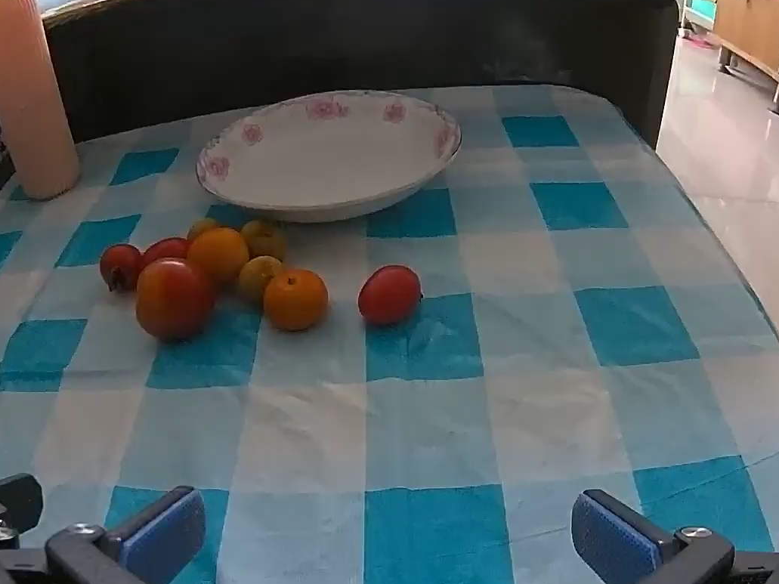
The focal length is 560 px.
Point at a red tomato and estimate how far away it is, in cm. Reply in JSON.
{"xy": [391, 293], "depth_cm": 27.3}
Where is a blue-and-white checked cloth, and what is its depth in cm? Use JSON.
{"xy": [391, 484], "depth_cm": 22.2}
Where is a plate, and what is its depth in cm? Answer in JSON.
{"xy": [341, 153], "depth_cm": 39.8}
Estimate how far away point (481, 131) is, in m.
0.43
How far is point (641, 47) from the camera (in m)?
0.43
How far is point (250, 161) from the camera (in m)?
0.39
